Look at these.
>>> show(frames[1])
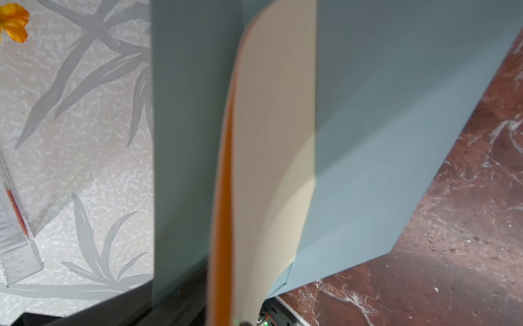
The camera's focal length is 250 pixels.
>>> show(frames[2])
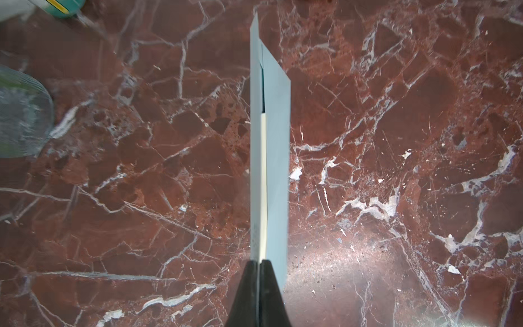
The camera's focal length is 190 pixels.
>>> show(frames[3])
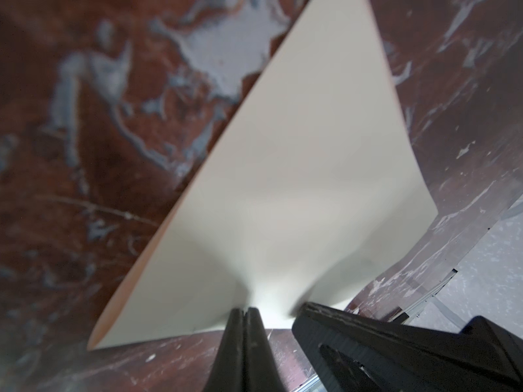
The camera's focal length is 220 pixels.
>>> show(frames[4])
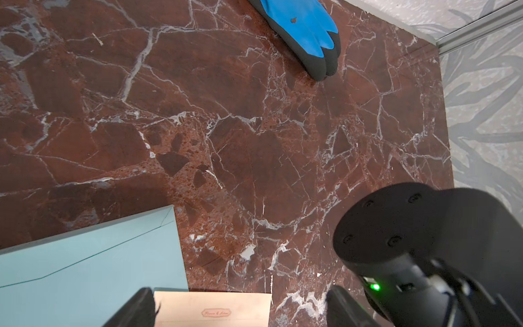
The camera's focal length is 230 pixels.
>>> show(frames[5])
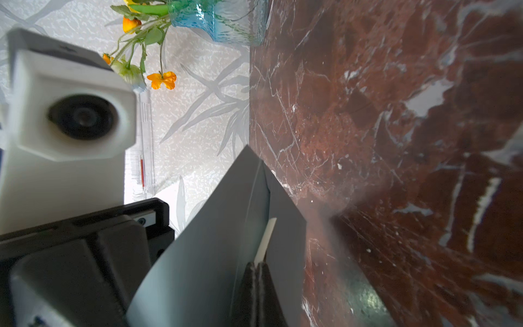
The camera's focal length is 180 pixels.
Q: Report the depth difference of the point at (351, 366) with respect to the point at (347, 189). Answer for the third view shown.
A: 2.8 centimetres
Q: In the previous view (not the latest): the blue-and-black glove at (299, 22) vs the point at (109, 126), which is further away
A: the blue-and-black glove at (299, 22)
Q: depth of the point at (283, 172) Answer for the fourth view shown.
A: 30.6 centimetres
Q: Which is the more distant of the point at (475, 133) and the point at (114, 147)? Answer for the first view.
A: the point at (114, 147)
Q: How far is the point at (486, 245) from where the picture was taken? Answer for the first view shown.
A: 22.0 centimetres
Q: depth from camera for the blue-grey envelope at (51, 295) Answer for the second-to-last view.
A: 16.3 centimetres
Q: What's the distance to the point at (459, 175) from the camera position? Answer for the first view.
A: 22.2 centimetres
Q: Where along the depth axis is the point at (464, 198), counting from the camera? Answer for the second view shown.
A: 26.7 centimetres
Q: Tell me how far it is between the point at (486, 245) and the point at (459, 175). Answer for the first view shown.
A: 5.8 centimetres
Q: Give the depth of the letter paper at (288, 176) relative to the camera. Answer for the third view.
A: 6.7 centimetres
